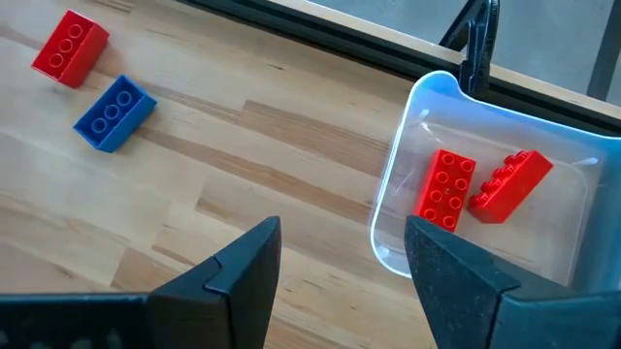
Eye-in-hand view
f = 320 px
- need distance the blue block at (114, 112) to the red block at (69, 47)
Use mm. Reply in plain English.
- It's about 81 millimetres.
- Longest side of the red block at (69, 47) — how long in mm? Reply in plain English.
- I'd say 65 millimetres.
